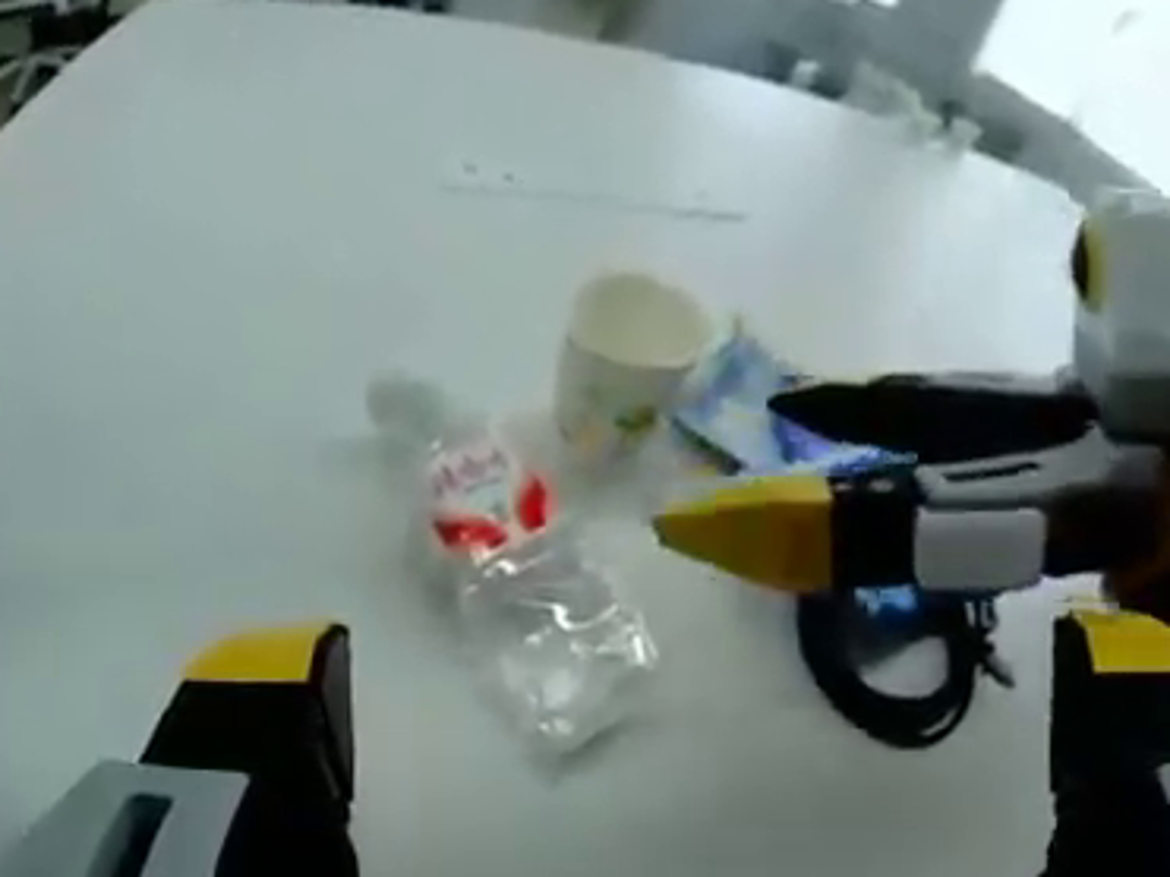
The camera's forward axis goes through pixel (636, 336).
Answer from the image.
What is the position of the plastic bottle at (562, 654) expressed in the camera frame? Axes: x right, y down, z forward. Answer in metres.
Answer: -0.043, 0.107, 0.215
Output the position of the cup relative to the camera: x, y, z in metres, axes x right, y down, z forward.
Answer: -0.021, -0.007, 0.313
